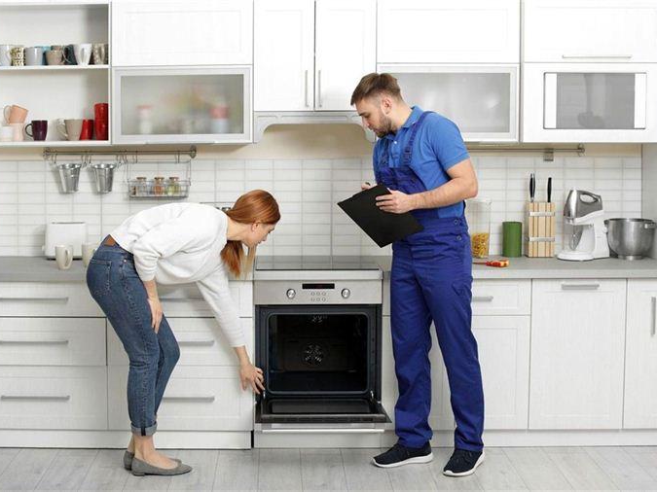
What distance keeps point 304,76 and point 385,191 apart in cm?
82

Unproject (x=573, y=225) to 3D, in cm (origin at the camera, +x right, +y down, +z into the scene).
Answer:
(109, -9, 429)

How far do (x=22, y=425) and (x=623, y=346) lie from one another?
98.4 inches

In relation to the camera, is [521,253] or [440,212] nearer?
[440,212]

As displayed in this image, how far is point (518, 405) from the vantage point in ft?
13.2

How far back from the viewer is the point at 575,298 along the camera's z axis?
3960 millimetres

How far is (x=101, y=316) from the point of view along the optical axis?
3936 mm

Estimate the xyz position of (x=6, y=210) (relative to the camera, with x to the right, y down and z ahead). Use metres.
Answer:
(-1.49, -0.16, 4.52)

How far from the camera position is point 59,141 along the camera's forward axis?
4308 mm

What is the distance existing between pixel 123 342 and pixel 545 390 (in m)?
1.73

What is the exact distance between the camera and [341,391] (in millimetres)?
3980

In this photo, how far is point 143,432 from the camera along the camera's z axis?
3.63 m

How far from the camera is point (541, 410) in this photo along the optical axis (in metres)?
4.01

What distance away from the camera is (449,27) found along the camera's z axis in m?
4.10

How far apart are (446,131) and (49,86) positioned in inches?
78.8

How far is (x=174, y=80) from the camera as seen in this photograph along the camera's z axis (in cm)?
417

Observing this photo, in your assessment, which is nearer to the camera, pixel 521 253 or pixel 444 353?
pixel 444 353

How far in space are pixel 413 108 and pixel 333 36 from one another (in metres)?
0.66

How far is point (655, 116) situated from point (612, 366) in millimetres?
1092

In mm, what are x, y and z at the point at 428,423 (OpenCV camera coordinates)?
(413, 731, 3975)
